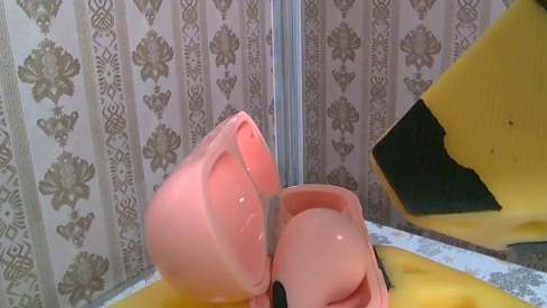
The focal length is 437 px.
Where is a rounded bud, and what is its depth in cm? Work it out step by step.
Location: (311, 261)
Endpoints: (274, 257), (365, 276)
Apparent size = sqrt((365 - 274)^2 + (276 - 257)^2) = 93 px
True size ≈ 1.6 cm
Distance = focal length * true size / apparent size = 437 * 1.6 / 93 = 7.5 cm
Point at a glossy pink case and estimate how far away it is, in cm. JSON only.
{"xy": [210, 227], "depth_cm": 5.5}
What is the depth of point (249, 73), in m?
0.781
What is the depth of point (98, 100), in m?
0.549
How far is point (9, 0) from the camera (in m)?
0.451
